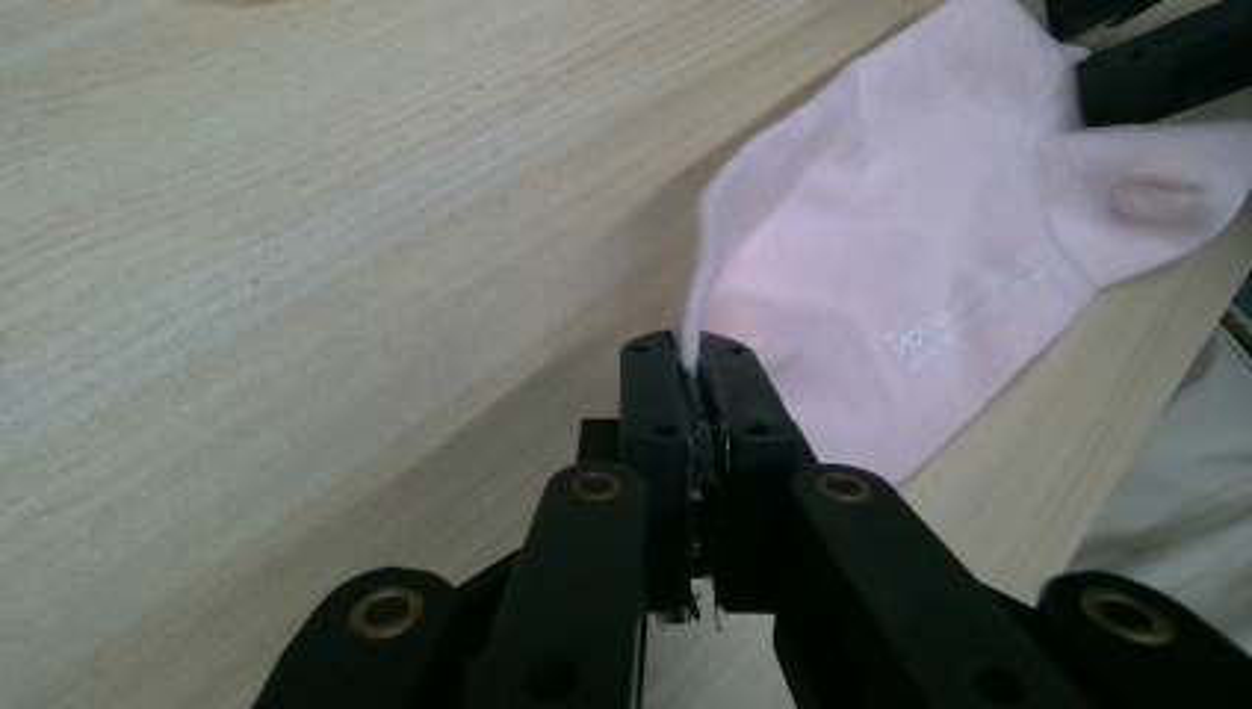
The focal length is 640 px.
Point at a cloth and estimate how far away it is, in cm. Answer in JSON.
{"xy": [922, 217], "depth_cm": 14.1}
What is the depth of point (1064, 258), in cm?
16.1
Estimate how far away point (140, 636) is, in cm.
8.6
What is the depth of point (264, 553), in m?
0.093
